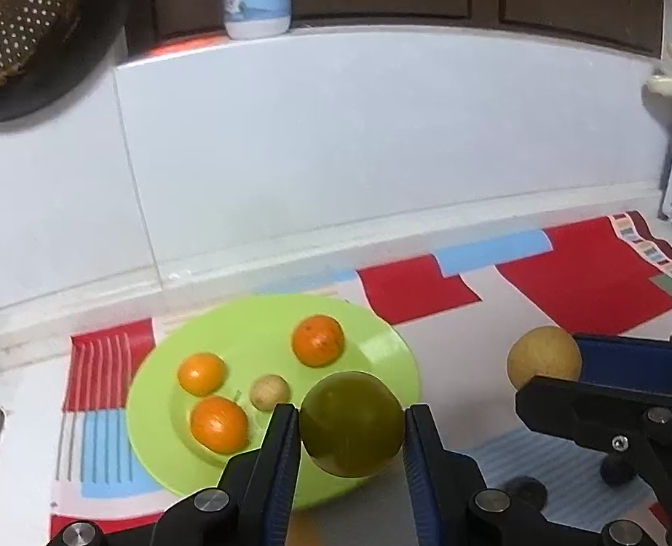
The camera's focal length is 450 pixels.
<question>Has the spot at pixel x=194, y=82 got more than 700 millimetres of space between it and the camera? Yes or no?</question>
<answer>no</answer>
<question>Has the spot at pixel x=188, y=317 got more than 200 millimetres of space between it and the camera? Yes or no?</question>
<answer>yes</answer>
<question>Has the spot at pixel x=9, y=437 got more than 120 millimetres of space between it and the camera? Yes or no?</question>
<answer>yes</answer>
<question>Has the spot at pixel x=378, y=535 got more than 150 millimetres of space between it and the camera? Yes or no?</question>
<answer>yes</answer>
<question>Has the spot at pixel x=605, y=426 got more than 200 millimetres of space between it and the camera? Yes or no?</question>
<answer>no</answer>
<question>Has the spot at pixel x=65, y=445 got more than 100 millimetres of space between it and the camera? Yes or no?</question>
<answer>yes</answer>
